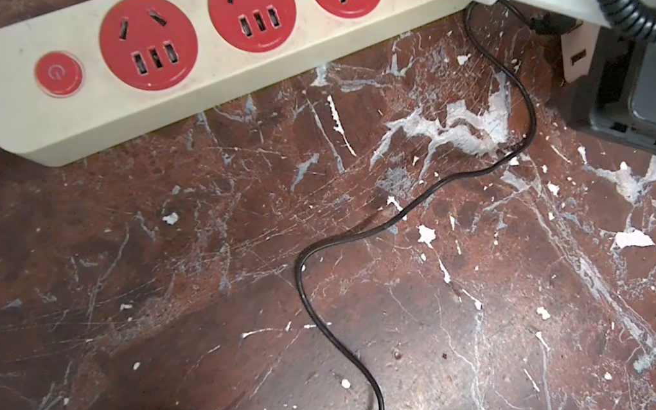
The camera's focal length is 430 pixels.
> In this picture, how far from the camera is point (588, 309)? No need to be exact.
24 centimetres
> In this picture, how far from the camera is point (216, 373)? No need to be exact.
21 centimetres
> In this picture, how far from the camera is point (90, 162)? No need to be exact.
21 centimetres
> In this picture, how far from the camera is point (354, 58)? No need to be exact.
23 centimetres
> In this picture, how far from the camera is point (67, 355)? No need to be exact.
21 centimetres
